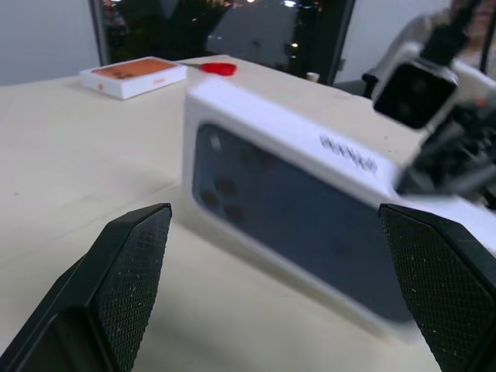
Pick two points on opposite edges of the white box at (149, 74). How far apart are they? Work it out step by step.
Physical span: about 19.8 cm
Opposite edges: (88, 88), (186, 67)
Span in the image = sqrt((186 - 88)^2 + (88 - 67)^2) = 100 px
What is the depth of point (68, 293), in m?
0.06
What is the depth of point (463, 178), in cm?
14.8
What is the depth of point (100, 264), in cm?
6.3
